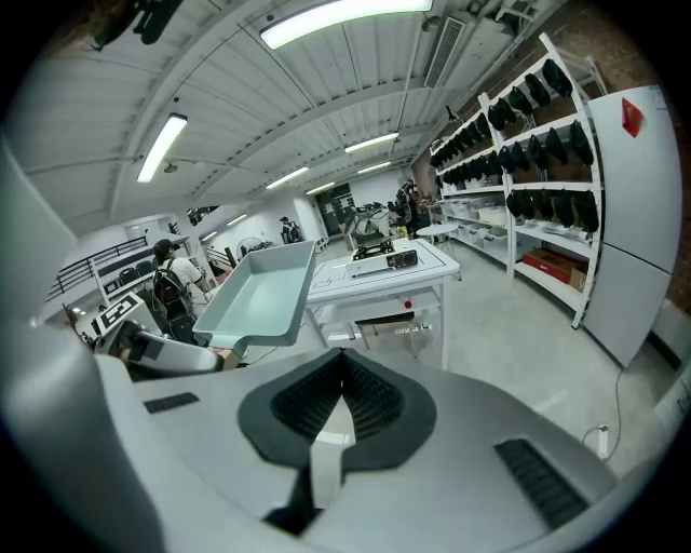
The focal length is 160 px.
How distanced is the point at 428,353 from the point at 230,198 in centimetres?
583.5

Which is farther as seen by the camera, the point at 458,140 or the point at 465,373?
the point at 458,140

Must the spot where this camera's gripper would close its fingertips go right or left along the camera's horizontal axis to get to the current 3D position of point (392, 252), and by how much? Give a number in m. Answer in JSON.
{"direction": "right", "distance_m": 0.229}

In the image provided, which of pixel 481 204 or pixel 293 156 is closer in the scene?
pixel 481 204

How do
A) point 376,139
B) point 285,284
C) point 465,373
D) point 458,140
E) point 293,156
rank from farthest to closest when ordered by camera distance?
point 293,156 > point 376,139 > point 458,140 > point 465,373 > point 285,284

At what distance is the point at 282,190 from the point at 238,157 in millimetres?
2614

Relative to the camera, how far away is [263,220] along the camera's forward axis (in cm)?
514.9

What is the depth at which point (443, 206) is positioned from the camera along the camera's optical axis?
288.8 centimetres

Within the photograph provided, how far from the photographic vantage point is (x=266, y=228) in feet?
17.055

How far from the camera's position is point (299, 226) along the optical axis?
520.4 cm

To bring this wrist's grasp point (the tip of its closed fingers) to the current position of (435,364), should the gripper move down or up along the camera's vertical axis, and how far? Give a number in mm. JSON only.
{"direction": "down", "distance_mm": 606}

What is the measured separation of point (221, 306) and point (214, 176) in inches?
162.16

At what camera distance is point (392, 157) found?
479.7 cm

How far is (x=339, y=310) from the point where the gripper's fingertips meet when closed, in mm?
884

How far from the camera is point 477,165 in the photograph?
1472 millimetres

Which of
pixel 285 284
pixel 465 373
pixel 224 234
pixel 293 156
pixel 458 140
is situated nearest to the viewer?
pixel 285 284

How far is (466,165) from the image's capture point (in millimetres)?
1695

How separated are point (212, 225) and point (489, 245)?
748.4cm

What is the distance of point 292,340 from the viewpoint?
0.176 meters

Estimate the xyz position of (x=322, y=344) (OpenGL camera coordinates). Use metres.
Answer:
(-0.136, -0.425, -0.908)

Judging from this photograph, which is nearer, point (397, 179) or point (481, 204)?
point (481, 204)

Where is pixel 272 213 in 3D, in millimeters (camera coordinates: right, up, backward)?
(-2481, 2000, -5124)

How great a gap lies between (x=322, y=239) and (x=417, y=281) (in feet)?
16.375

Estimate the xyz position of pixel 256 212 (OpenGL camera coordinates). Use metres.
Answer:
(-3.077, 2.066, -5.058)

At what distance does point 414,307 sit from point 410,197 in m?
3.791

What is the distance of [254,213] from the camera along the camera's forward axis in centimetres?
505.3

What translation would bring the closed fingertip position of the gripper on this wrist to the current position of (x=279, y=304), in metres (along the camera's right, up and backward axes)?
(-0.105, -0.001, -0.155)
